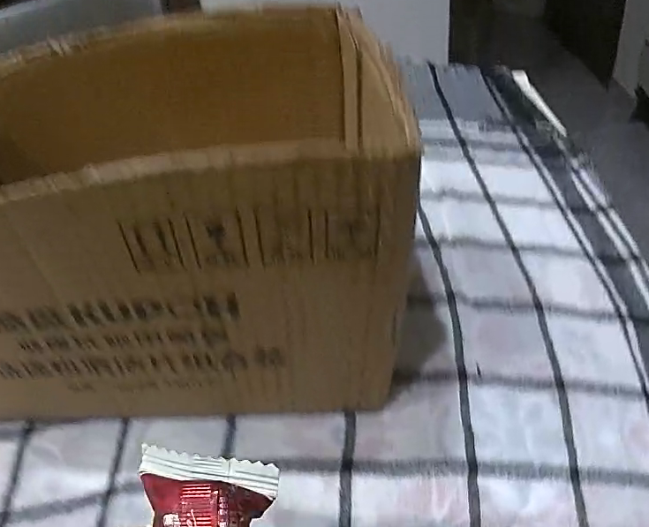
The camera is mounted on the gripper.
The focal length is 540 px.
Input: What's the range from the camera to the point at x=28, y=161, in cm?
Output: Approx. 29.6 centimeters.
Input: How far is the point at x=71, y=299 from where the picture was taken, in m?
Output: Approx. 0.185 meters.
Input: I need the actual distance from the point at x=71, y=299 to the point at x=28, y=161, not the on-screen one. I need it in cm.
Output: Approx. 16.0 centimeters.
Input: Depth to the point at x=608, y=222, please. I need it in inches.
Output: Approx. 15.0 inches.
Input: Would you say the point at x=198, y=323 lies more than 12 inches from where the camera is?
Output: No.
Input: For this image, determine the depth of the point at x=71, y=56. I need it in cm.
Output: Approx. 25.6 centimeters.
